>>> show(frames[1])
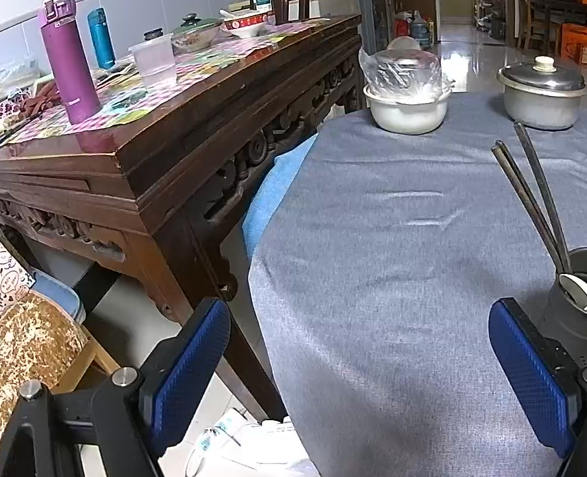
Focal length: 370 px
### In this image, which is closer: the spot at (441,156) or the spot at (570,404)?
the spot at (570,404)

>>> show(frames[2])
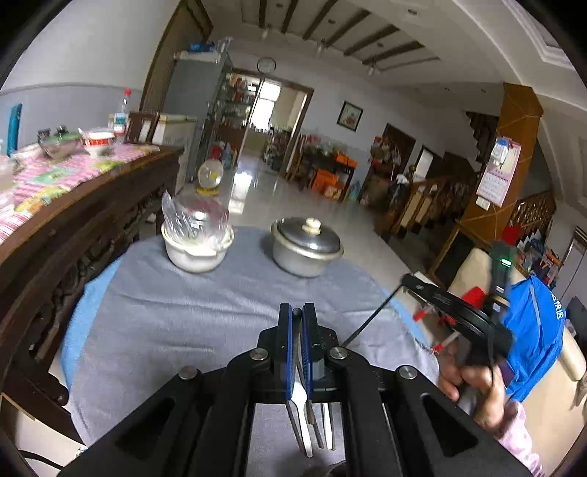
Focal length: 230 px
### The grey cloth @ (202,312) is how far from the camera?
roughly 42.0 centimetres

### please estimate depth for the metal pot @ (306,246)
roughly 58.7 centimetres

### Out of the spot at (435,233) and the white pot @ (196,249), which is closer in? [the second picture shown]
the white pot @ (196,249)

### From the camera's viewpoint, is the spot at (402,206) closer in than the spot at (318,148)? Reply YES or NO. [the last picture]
YES

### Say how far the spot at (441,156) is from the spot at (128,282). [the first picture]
roughly 138.2 centimetres

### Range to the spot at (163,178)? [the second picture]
roughly 69.3 centimetres

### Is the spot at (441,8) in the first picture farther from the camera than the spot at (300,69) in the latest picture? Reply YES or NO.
YES

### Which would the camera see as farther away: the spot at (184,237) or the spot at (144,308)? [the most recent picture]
the spot at (184,237)

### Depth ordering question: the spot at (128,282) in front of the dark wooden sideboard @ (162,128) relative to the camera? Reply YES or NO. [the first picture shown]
NO

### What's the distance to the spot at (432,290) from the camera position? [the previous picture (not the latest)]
roughly 37.7 centimetres

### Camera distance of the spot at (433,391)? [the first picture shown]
roughly 29.1 centimetres

